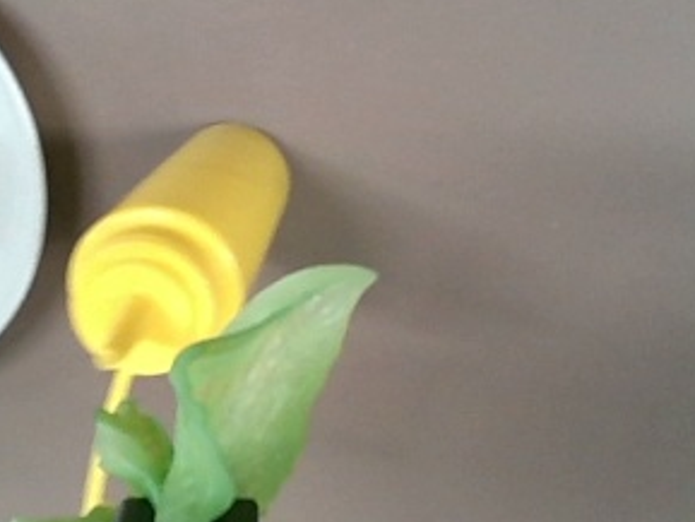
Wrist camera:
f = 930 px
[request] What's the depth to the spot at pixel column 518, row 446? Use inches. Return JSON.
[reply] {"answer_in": 16.1}
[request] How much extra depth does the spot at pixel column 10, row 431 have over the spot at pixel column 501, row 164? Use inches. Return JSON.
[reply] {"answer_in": 2.3}
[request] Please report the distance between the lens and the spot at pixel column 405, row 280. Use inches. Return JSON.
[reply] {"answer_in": 15.2}
